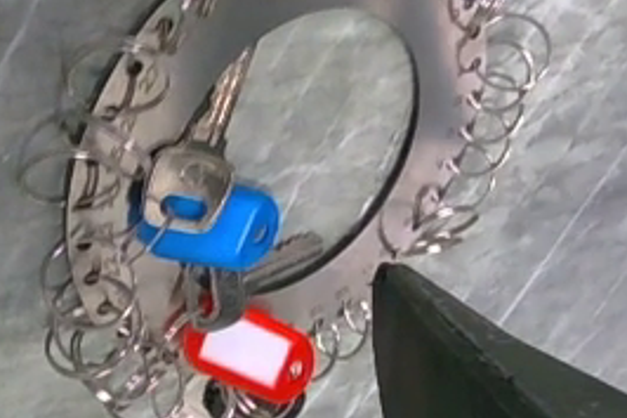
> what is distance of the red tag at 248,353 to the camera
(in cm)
26 cm
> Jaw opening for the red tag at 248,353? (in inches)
1 in
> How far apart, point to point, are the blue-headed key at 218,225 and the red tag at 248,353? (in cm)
5 cm
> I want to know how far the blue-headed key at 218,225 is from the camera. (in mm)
238 mm
